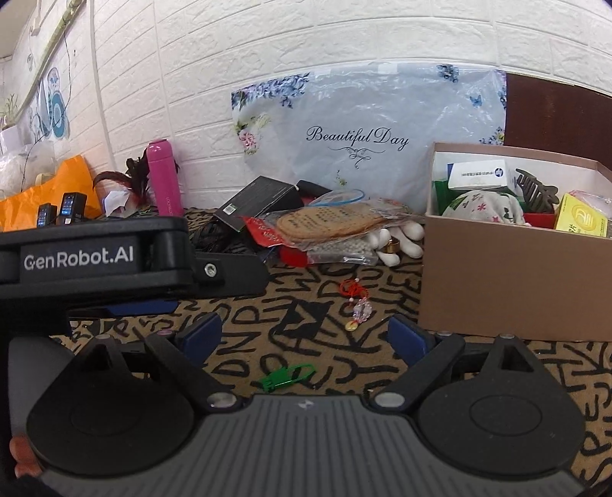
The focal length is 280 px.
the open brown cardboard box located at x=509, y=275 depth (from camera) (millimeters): 178
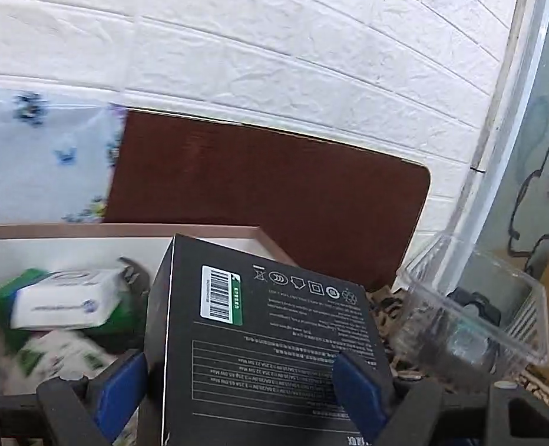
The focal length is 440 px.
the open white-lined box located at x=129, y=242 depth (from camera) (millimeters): 438
